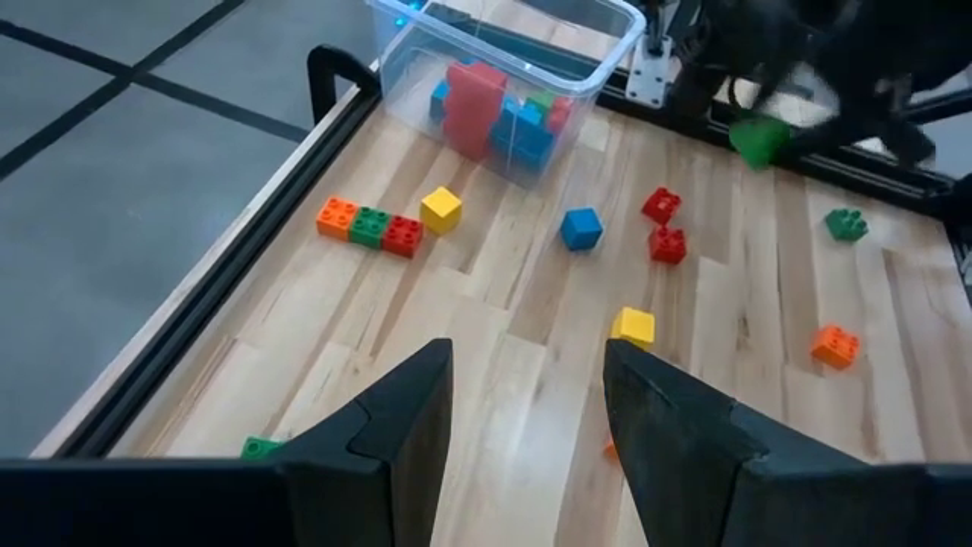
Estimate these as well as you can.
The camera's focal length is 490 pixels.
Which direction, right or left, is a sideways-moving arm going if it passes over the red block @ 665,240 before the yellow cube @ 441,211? left
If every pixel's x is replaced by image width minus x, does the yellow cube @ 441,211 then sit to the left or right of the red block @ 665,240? right
